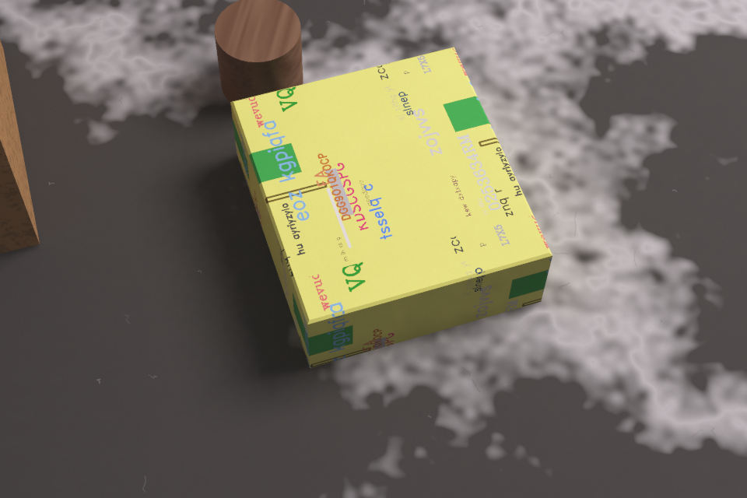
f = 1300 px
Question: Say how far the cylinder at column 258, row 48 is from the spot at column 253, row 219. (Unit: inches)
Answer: 2.2 in

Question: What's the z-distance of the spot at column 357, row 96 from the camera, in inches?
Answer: 16.3 in

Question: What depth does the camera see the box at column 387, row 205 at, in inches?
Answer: 15.4 in

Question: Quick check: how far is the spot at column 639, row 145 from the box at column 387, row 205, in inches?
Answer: 4.0 in

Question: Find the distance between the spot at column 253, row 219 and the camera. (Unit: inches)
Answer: 16.7 in

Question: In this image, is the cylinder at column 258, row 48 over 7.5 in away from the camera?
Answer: Yes

